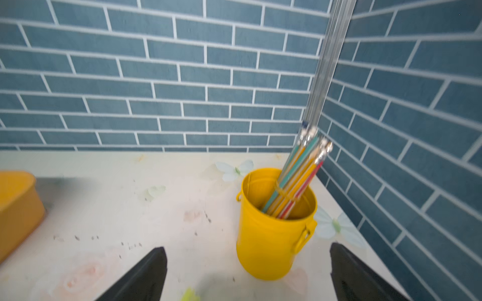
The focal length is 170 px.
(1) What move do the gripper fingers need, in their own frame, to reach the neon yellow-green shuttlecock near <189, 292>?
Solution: 6.7 cm left; 14.8 cm down; 5.5 cm forward
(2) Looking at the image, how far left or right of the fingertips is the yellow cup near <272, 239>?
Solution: 3.2 cm right
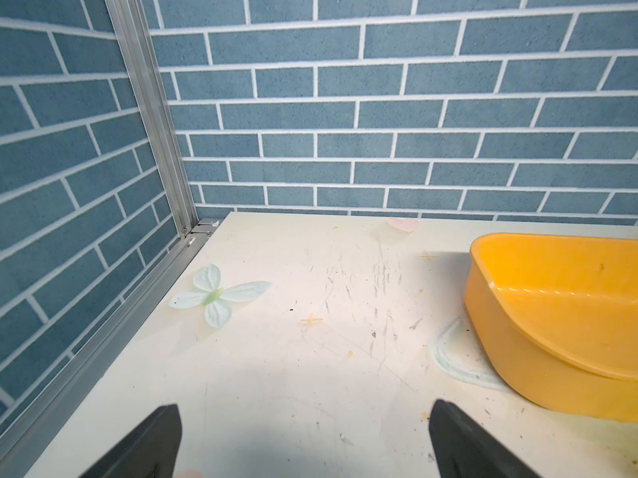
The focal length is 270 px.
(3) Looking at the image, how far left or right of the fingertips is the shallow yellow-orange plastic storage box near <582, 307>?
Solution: 30.2 cm right
